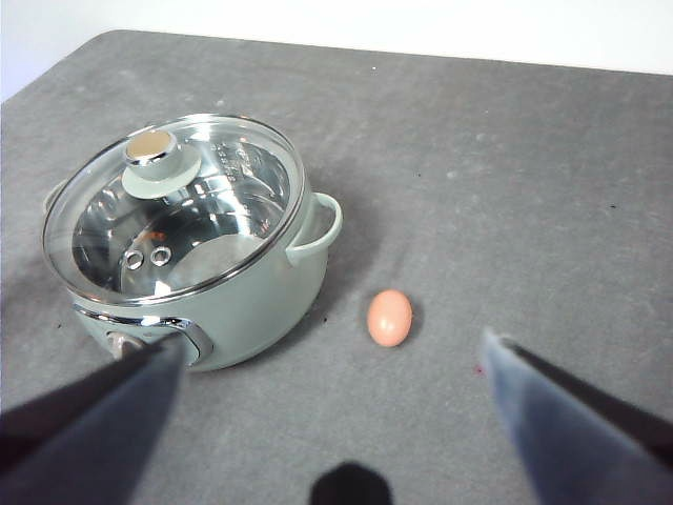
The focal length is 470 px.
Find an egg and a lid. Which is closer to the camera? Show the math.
Egg: pixel (389, 316), depth ≈ 43.8 cm
Lid: pixel (176, 207), depth ≈ 50.4 cm
Comparison: 43.8 < 50.4
Closer: egg
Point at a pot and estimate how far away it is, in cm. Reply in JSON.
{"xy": [187, 231], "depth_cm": 52.4}
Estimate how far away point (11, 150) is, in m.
0.751
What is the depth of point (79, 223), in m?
0.450
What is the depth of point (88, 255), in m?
0.439
